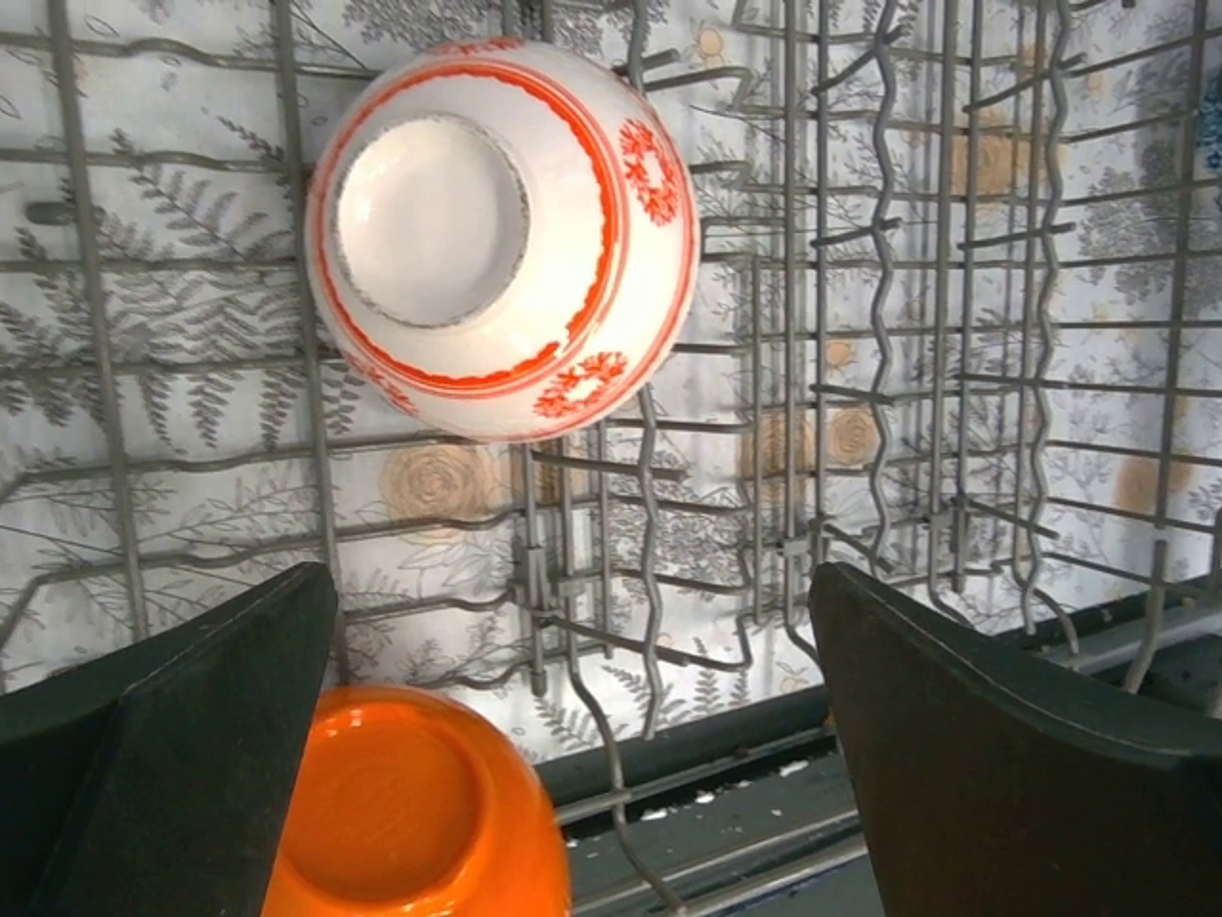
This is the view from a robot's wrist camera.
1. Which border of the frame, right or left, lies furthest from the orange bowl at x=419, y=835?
right
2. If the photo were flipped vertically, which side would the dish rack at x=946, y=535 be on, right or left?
right
